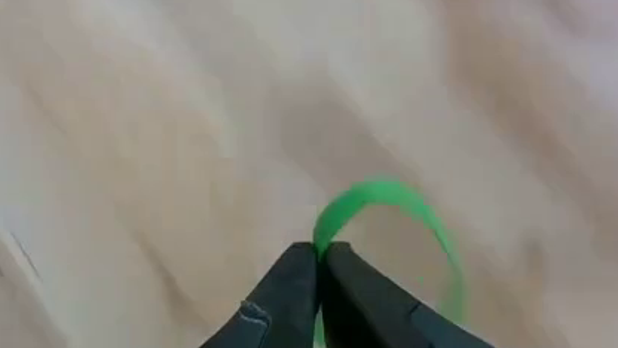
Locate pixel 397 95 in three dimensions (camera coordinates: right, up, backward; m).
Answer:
(0.030, 0.027, -0.168)

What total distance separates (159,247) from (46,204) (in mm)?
50

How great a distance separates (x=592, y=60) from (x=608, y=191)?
1.67 inches

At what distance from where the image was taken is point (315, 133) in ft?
0.558

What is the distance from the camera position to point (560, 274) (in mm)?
154

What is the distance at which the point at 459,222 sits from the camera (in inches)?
6.30

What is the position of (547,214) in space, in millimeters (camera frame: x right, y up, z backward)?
(75, -13, -157)

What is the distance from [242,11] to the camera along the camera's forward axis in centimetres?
18.0

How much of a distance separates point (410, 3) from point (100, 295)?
153 millimetres

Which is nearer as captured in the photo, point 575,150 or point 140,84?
point 575,150

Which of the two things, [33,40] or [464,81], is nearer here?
[464,81]

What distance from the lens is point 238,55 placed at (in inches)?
6.99

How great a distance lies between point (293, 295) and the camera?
0.253 feet

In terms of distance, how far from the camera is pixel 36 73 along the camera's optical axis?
18.8cm

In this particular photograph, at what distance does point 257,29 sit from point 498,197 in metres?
0.102

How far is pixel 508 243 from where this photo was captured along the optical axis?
157 mm
